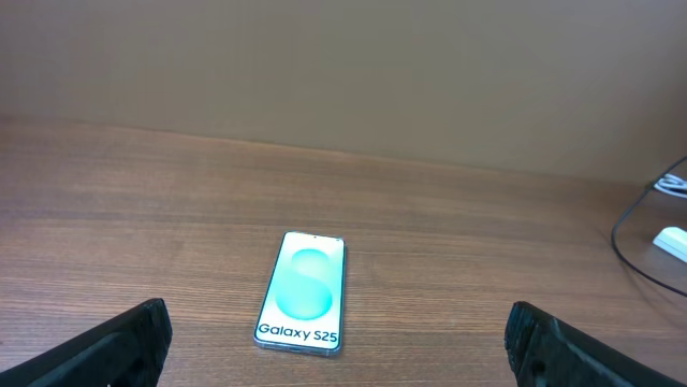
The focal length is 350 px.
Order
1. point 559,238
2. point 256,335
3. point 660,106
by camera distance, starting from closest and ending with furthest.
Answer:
point 256,335 → point 559,238 → point 660,106

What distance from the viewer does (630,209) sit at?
0.62m

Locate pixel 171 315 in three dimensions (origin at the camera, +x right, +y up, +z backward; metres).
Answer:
(-0.141, -0.099, -0.283)

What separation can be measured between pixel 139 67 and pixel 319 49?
0.913 ft

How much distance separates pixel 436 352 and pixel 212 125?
1.609 feet

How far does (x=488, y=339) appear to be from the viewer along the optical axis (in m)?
0.32

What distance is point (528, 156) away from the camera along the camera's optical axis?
0.68m

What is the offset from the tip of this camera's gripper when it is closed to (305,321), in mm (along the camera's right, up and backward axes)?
(-31, -72, -194)

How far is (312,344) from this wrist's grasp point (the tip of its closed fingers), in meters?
0.20

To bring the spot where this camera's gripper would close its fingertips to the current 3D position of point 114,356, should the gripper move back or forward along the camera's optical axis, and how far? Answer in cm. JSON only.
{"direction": "back", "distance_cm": 2.3}

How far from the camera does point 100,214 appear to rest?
14.72 inches

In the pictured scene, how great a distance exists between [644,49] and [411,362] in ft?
2.22

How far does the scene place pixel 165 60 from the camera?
1.736 ft

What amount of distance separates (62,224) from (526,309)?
16.72 inches

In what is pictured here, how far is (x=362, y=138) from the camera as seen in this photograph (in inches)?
24.67

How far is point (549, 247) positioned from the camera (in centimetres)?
46.8

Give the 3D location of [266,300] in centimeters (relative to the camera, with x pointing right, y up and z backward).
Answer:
(-6.7, -9.2, -30.3)

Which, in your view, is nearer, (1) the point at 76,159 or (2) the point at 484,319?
(2) the point at 484,319

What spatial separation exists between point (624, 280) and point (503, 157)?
30.6 centimetres

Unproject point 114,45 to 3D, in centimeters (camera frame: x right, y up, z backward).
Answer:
(-34.1, 22.1, -51.2)

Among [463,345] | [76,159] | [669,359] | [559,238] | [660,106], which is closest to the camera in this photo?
[463,345]

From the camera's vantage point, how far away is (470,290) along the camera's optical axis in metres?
0.37

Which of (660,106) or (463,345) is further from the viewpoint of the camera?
(660,106)

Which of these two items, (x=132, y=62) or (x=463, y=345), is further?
(x=132, y=62)

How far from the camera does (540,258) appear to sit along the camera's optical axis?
1.458ft

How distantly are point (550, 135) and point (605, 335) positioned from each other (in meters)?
0.43

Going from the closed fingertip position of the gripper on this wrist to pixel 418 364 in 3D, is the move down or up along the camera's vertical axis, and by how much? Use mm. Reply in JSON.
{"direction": "down", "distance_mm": 105}
